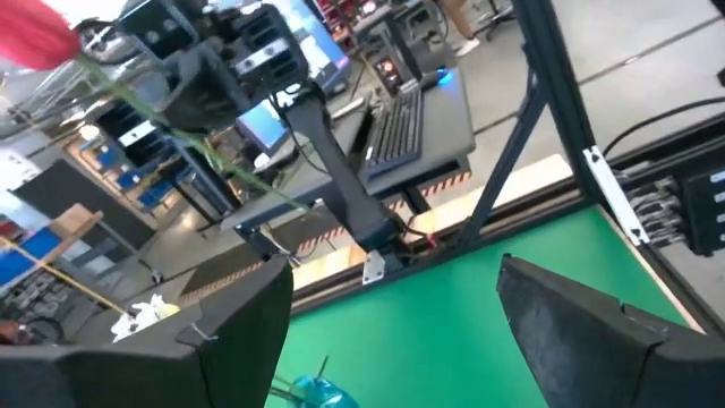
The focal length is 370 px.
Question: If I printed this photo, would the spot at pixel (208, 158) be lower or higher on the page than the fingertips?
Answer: higher

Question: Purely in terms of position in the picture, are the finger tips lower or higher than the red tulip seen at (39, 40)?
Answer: lower

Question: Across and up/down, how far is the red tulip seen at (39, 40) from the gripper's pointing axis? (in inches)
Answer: left 6.4 inches, then up 2.8 inches

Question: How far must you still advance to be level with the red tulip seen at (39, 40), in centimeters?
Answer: 8.8 centimeters

